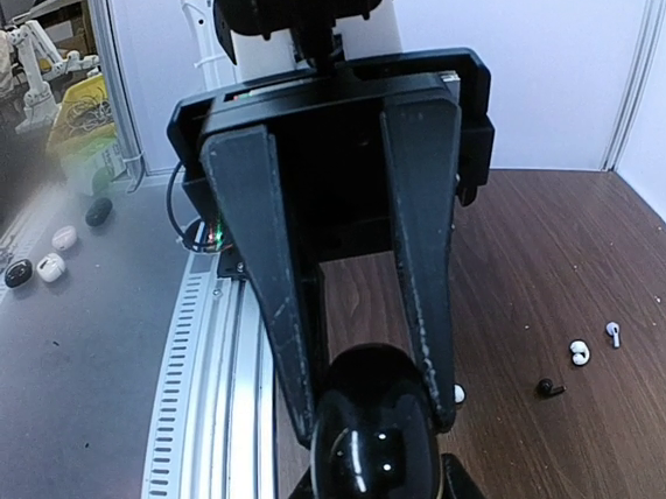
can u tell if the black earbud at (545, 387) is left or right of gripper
Right.
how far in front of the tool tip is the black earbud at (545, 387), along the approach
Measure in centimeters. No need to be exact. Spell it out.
Twenty-three centimetres.
